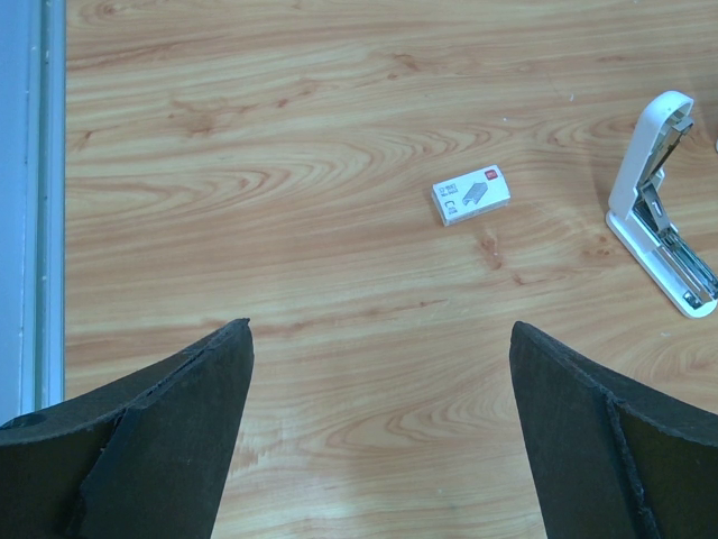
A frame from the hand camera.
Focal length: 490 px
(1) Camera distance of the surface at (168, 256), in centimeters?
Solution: 37.6
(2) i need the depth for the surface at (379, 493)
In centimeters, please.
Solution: 32.8
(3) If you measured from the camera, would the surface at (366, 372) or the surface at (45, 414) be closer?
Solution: surface at (45, 414)
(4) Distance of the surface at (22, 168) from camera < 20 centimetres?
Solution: no
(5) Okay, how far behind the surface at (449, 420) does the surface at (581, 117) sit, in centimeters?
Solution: 6.4
